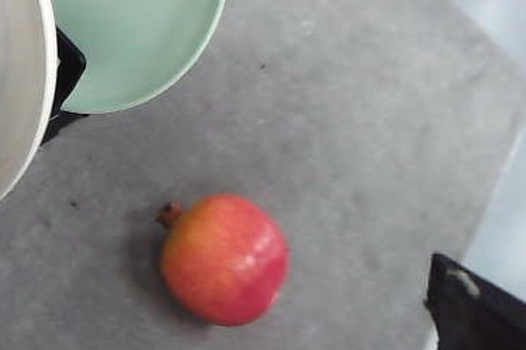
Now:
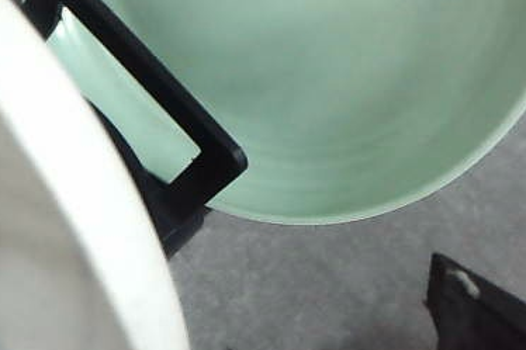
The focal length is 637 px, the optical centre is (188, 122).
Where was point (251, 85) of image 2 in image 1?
[90, 39]
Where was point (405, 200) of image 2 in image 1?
[169, 84]
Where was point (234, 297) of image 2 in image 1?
[77, 175]
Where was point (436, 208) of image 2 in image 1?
[206, 147]
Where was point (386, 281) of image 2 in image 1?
[173, 180]
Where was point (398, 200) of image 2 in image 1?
[166, 85]
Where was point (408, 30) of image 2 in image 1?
[169, 0]
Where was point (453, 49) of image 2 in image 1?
[189, 6]
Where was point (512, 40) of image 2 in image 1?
out of view
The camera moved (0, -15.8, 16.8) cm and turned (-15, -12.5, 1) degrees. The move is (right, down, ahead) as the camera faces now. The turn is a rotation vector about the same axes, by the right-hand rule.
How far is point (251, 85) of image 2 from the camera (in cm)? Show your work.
Same point in image 1: (90, 39)
Lens distortion: small
Without the rotation = (90, 39) rotated by (15, 12.5, -1) degrees = (226, -139)
Parallax in y = -139 - 85 = -224 px
Pixels from centre = -139 - 122 = -261 px
Depth = (focal length * move down - pixels from centre * move ahead) / parallax = (637 * (-15.8) - (-261) * 16.8) / (-224) = (-10064.6 - (-4384.8)) / (-224) = -5679.8 / (-224) = 25.4 cm
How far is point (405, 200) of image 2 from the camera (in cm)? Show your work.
Same point in image 1: (169, 84)
Lens distortion: small
Without the rotation = (169, 84) rotated by (15, 12.5, -1) degrees = (311, -94)
Parallax in y = -94 - 200 = -294 px
Pixels from centre = -94 - 122 = -216 px
Depth = (focal length * move down - pixels from centre * move ahead) / parallax = (637 * (-15.8) - (-216) * 16.8) / (-294) = (-10064.6 - (-3628.8)) / (-294) = -6435.8 / (-294) = 21.9 cm
